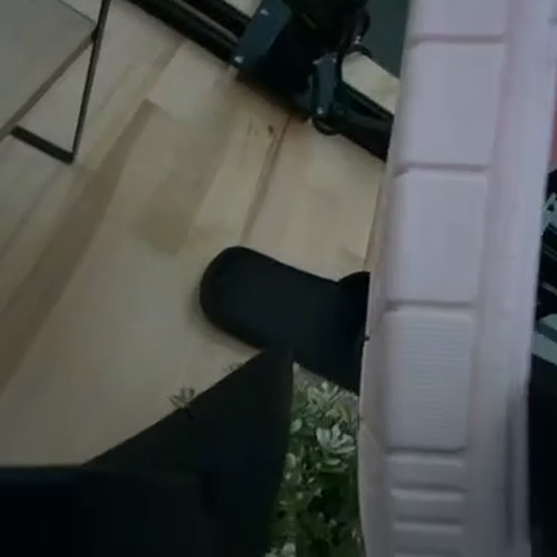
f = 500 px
### What's the lateral misalignment of the pink slide located at (533,71) relative to the jaws (m)? Roughly is fine.
Right by 0.02 m

